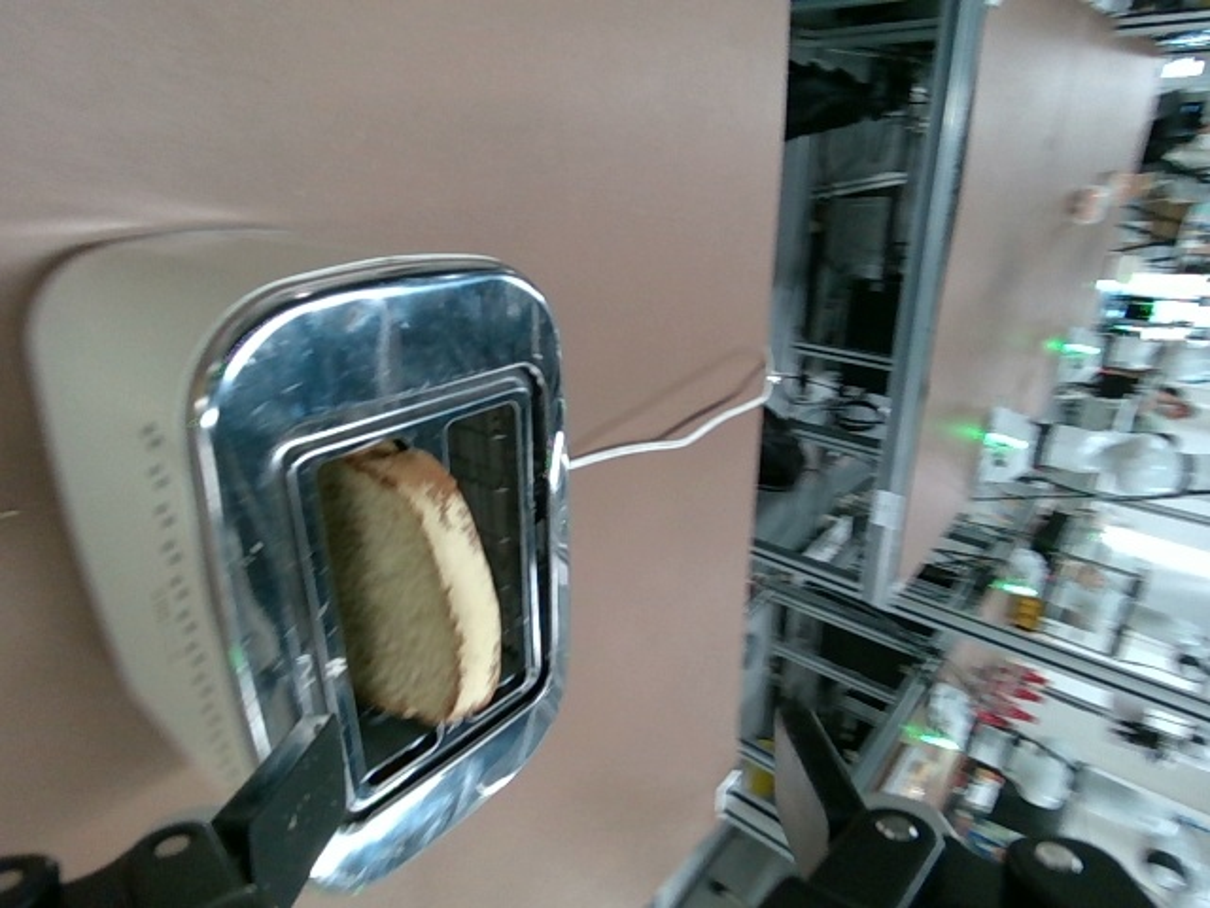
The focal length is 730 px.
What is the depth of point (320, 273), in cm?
22.3
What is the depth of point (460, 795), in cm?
32.4
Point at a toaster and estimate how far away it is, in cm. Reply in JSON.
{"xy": [133, 473], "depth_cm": 24.3}
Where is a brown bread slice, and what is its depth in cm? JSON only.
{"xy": [409, 577], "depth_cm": 24.9}
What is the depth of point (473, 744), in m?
0.324
